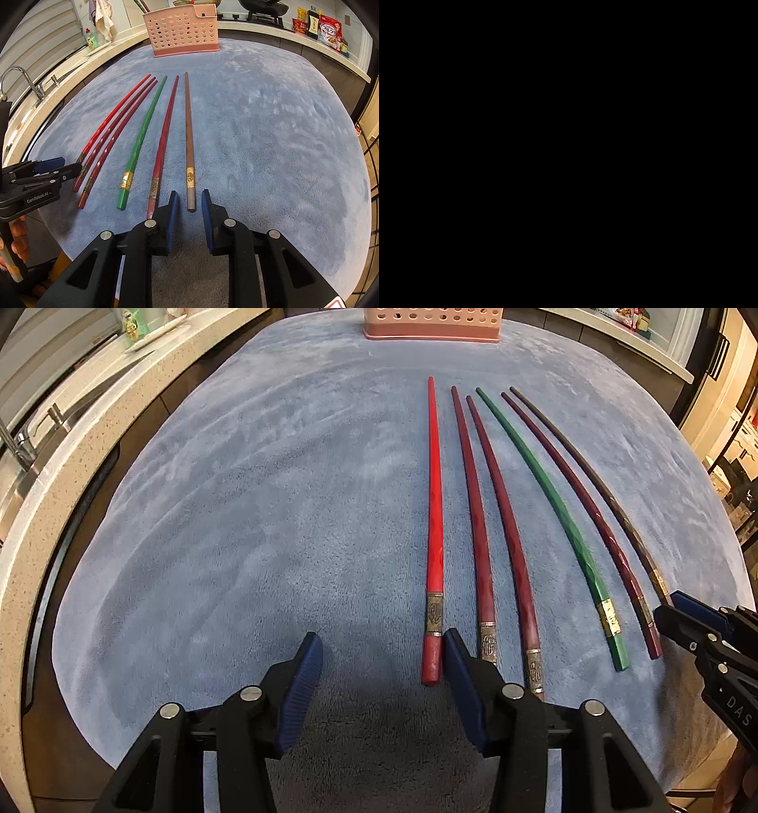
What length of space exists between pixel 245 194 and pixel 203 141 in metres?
0.07

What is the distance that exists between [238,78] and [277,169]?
176mm

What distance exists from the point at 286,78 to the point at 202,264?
0.32 m

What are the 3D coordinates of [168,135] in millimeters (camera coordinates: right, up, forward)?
(-26, 27, 166)

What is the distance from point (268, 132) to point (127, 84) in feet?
0.92

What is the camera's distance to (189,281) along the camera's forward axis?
8.6 centimetres

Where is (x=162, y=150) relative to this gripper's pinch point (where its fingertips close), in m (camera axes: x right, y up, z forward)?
(-0.031, 0.046, 0.024)

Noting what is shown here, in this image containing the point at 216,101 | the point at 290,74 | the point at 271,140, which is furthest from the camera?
the point at 290,74

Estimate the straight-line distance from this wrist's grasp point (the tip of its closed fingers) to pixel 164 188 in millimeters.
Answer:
27

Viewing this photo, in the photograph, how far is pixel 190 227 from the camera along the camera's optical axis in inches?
4.40

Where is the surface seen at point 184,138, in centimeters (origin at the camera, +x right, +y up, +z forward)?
(-0.7, 2.4, 16.2)

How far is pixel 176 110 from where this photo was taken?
0.617 feet

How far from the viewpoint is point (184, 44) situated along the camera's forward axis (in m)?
0.30

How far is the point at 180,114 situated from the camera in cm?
18.3

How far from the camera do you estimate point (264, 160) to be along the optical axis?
0.13 m

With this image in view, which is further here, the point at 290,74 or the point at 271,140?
the point at 290,74

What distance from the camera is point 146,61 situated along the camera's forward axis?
331mm

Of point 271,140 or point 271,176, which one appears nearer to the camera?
point 271,176

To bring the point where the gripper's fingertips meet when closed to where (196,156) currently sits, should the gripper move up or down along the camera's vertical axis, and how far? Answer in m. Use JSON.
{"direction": "up", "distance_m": 0.039}

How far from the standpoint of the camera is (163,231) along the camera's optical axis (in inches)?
2.92

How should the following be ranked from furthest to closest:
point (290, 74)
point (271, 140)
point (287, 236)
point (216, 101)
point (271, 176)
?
1. point (290, 74)
2. point (216, 101)
3. point (271, 140)
4. point (271, 176)
5. point (287, 236)

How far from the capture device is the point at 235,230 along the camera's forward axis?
7.1 centimetres

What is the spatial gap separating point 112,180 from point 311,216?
20.7 centimetres

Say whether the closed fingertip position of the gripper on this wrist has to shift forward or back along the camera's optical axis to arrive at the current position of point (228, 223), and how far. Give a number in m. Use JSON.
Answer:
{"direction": "back", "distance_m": 0.053}

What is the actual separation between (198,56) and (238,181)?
1.068 ft

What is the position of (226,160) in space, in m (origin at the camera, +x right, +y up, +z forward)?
(0.035, -0.002, 0.140)

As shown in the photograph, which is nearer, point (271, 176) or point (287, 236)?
point (287, 236)
